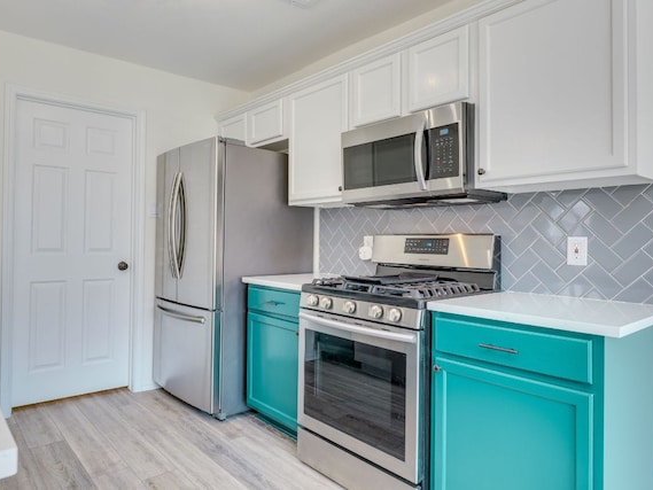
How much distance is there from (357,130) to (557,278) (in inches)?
48.3

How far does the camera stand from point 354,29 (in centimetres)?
284

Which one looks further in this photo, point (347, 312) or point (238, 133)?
point (238, 133)

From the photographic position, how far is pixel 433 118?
2.12 meters

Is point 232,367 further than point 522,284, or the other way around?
point 232,367

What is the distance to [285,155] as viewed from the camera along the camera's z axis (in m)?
3.22

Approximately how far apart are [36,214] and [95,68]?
3.61 ft

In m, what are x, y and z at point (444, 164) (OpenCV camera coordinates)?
(0.53, -0.36, 2.09)

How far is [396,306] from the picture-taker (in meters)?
1.91

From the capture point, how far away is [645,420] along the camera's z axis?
170cm

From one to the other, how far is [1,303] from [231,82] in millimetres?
2300

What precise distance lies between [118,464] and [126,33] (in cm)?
251

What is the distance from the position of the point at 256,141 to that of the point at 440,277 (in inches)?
65.8

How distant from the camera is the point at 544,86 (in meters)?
1.81

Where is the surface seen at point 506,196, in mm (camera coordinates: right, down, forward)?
(858, -230, 2231)

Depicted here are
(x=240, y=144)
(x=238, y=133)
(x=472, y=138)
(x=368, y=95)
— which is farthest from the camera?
(x=238, y=133)

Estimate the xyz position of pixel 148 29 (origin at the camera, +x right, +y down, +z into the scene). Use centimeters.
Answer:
(-109, -133, 284)

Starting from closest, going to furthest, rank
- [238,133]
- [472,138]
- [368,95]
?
[472,138] < [368,95] < [238,133]

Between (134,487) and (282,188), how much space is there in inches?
76.2

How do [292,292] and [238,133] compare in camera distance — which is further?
[238,133]

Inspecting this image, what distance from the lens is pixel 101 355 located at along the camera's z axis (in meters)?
3.36

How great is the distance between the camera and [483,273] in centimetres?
227

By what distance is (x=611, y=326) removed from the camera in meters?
1.36
